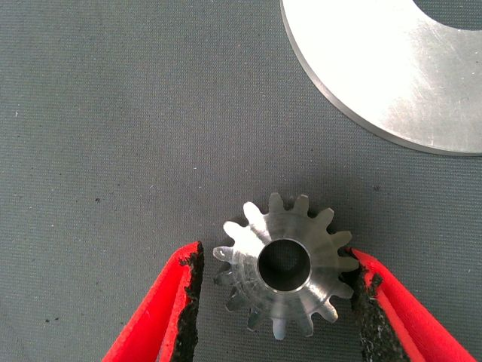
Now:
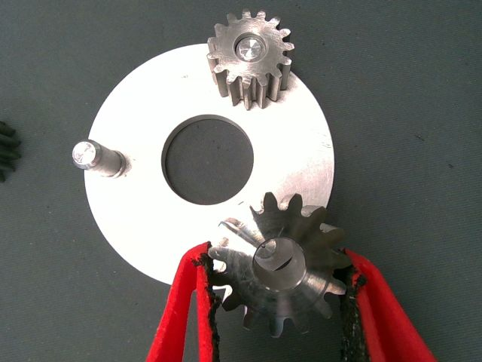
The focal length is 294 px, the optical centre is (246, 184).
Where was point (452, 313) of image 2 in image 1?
out of view
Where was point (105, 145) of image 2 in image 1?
out of view
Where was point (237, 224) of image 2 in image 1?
moved
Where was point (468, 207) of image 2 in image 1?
out of view
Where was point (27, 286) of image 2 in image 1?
[164, 89]
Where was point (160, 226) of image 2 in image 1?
[376, 42]
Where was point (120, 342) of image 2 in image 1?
[277, 191]
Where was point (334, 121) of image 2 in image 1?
out of view
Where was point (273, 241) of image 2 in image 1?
moved
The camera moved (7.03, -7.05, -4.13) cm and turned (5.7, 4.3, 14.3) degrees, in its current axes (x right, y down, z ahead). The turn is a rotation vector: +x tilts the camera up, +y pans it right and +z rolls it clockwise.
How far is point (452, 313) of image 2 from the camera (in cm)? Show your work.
Same point in image 1: out of view, so can't triangulate
Estimated depth ≈ 15.1 cm
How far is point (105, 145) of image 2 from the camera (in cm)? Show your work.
Same point in image 1: out of view, so can't triangulate
Estimated depth ≈ 15.8 cm
